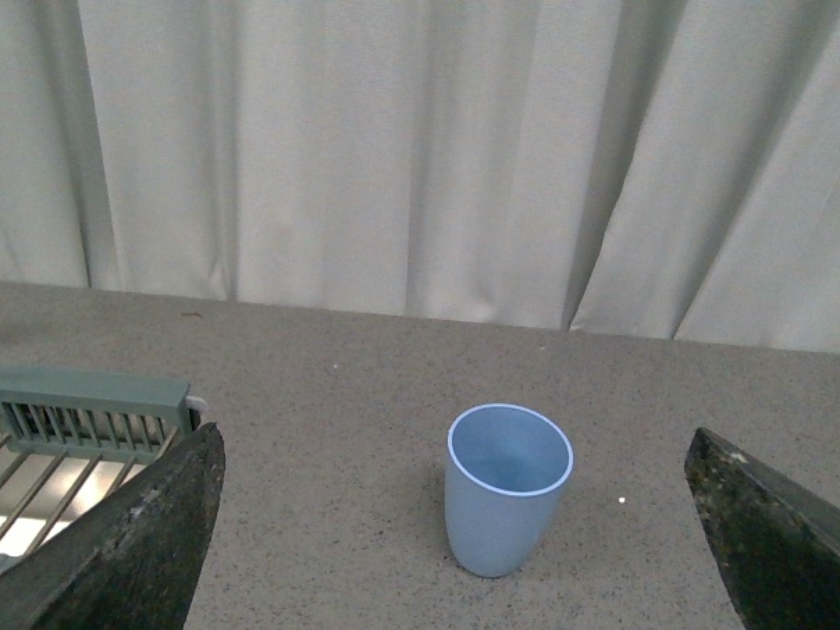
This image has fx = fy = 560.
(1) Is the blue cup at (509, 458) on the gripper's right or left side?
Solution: right
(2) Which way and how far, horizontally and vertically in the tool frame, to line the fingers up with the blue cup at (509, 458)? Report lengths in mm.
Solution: right: 70; down: 199
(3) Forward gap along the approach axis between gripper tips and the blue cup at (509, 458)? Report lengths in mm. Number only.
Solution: 223
